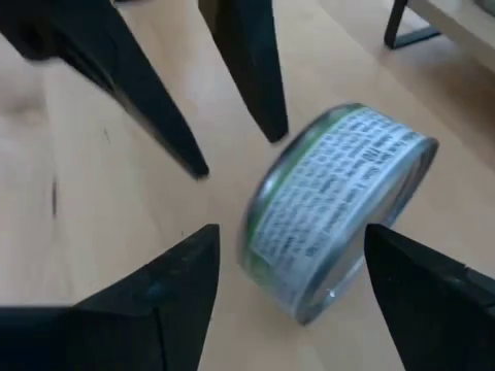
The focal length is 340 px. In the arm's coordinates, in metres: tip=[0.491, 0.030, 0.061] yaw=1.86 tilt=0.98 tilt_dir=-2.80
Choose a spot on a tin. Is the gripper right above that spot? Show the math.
Tin: at (291, 241)
Going straight down, the gripper lands at: (298, 250)
Gap right in the image: about -0.002 m
Gap up in the image: about 0.004 m
Image right, in the arm's axes = (cos(yaw), sin(yaw)) = (cos(1.86), sin(1.86)) = (-0.285, 0.958)
Image up, in the arm's axes = (-sin(yaw), cos(yaw)) = (-0.958, -0.285)
Move = gap right * image right + gap up * image up = -0.002 * (-0.285, 0.958) + 0.004 * (-0.958, -0.285) = (-0.003, -0.003) m
Target = tip + move = (0.491, 0.030) + (-0.003, -0.003) = (0.488, 0.027) m
Distance to move = sqrt((-0.003)^2 + (-0.003)^2) = 0.004 m
Lined up (within 0.02 m)? 0.004 < 0.02, so yes
